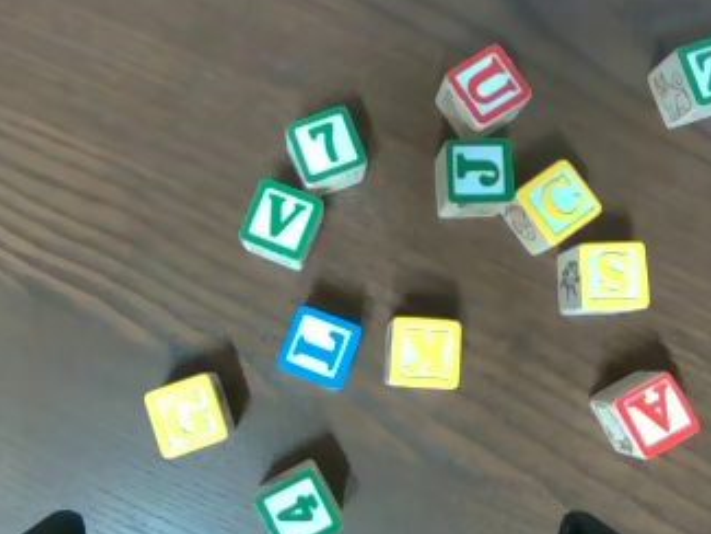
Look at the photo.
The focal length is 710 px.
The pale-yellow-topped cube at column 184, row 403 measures 3.3 centimetres across.
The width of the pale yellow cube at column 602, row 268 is 3.7 centimetres.
